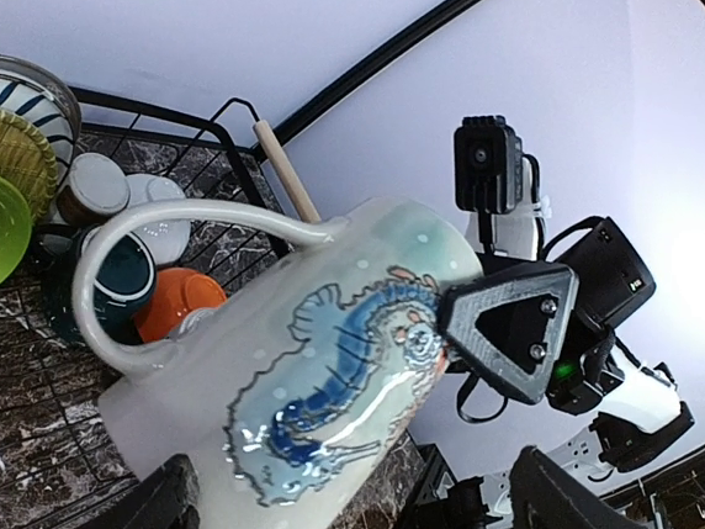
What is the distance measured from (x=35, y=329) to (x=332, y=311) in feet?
1.101

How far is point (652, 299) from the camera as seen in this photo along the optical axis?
2.066ft

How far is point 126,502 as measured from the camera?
0.219ft

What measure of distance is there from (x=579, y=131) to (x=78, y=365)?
80.6cm

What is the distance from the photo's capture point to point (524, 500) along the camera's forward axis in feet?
0.288

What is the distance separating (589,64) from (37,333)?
0.892 metres

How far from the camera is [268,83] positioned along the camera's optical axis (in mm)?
681

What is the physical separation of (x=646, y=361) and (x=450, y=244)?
727 millimetres

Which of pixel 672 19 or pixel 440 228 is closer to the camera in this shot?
pixel 440 228

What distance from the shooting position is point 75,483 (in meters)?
0.269

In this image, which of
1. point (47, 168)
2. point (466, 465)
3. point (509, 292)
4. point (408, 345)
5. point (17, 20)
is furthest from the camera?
point (466, 465)

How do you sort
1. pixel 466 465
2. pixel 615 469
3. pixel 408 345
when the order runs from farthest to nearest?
1. pixel 466 465
2. pixel 615 469
3. pixel 408 345

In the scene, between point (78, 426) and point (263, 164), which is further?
point (263, 164)

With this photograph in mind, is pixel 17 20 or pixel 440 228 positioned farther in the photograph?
pixel 17 20

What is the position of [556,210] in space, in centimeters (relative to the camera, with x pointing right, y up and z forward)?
(36.3, 9.5, 68.9)

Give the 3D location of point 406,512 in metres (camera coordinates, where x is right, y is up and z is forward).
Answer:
(0.090, -0.410, 0.616)

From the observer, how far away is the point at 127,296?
29.9 centimetres

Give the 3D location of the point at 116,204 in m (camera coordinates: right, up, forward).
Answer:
(-0.208, 0.052, 0.330)

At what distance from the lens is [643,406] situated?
34.2cm

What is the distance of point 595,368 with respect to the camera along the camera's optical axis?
28.2 cm

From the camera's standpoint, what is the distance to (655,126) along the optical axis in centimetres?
59.0

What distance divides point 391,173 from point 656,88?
0.541m

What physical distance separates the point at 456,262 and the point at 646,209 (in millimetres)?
669
